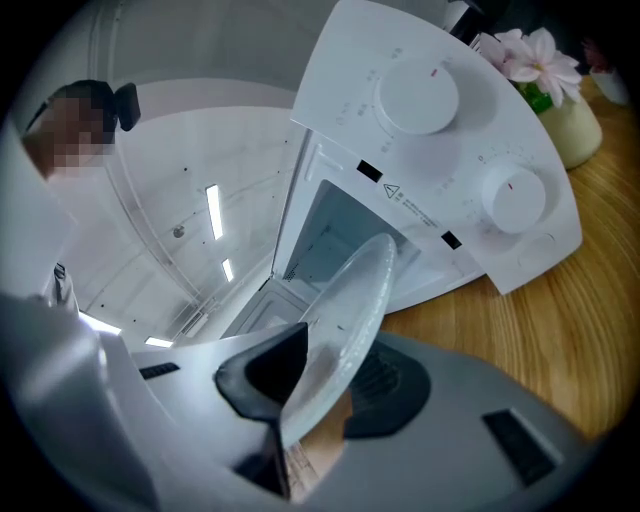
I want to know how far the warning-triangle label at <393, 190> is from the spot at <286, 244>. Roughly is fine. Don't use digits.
eighteen centimetres

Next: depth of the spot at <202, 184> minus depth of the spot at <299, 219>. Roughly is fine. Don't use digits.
one hundred eighty-four centimetres

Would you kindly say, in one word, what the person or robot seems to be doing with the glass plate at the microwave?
Moving

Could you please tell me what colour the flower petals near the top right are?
Pale pink

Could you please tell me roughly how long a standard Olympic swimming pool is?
50 metres

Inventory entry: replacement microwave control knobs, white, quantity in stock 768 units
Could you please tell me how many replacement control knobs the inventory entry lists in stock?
The entry lists 768 units in stock.

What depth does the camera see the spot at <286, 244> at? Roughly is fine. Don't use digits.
twenty-five centimetres

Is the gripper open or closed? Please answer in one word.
Closed

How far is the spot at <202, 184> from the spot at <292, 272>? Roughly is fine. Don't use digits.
two hundred eighty-seven centimetres

